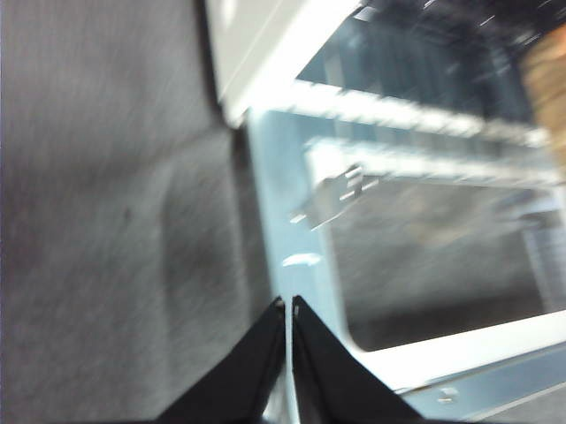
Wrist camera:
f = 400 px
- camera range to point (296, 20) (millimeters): 141
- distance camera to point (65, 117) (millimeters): 197
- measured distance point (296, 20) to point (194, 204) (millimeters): 109
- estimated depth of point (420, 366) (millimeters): 196
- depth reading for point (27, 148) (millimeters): 184
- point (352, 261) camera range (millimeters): 250
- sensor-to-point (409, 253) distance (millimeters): 275
